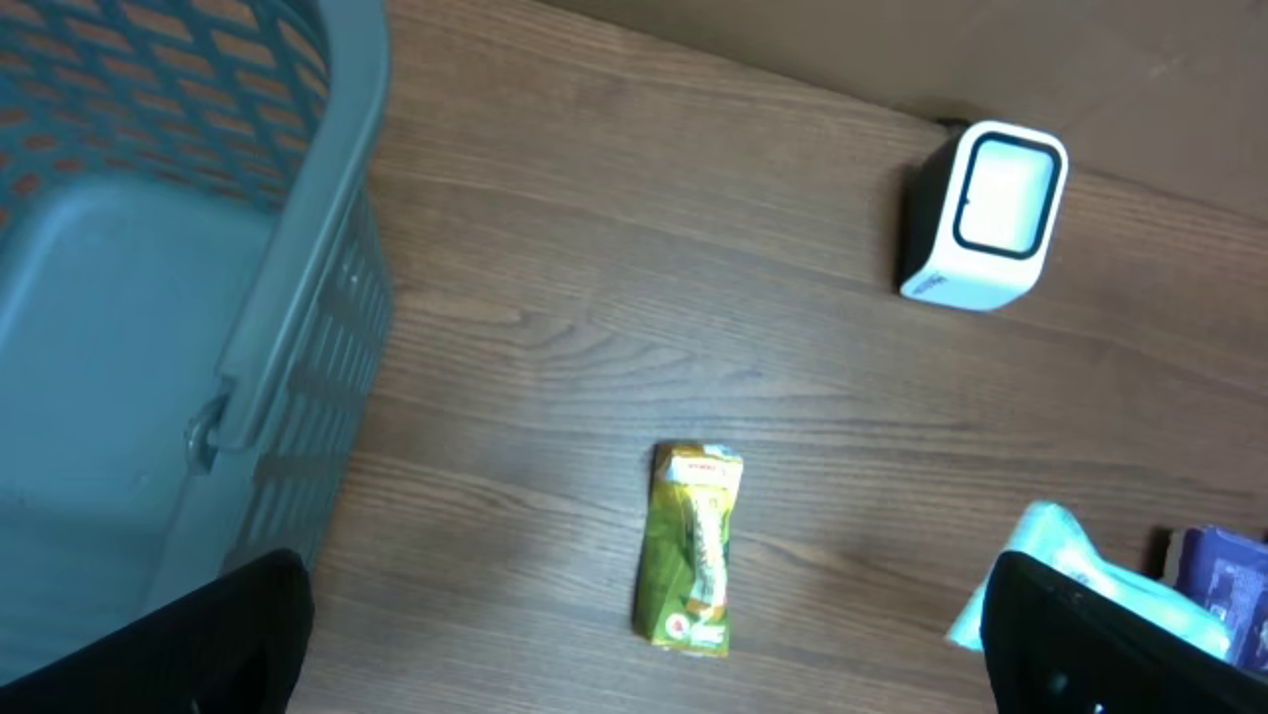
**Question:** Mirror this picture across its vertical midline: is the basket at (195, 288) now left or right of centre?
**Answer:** right

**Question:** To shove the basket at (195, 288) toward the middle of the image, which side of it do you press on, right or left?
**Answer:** left

